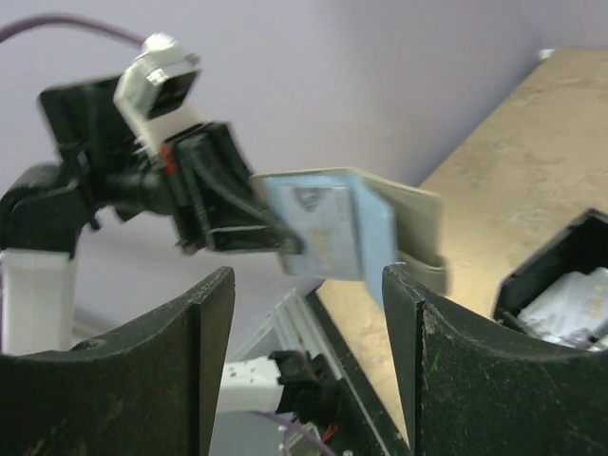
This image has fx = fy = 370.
What is the depth value of pixel (x=411, y=108) in inches? Reply in plain English. From the viewpoint of this photo, pixel (x=411, y=108) is 28.9 inches away.
What is the depth value of pixel (x=531, y=179) in inches? Reply in plain English. From the viewpoint of this photo, pixel (x=531, y=179) is 24.3 inches away.
What is the depth value of pixel (x=86, y=199) in inches? Reply in plain English. From the viewpoint of this photo, pixel (x=86, y=199) is 12.6 inches away.
What is the depth value of pixel (x=174, y=132) in inches? Reply in plain English. From the viewpoint of this photo, pixel (x=174, y=132) is 11.4 inches away.
What is the depth value of pixel (x=79, y=281) in inches? Reply in plain English. From the viewpoint of this photo, pixel (x=79, y=281) is 26.6 inches away.
What is the depth value of pixel (x=181, y=435) in inches? Reply in plain English. From the viewpoint of this photo, pixel (x=181, y=435) is 3.5 inches away.
Give me the range from the camera to pixel (x=391, y=69). [inches] Reply in plain English. The distance between the lens and pixel (x=391, y=69) is 27.1 inches.
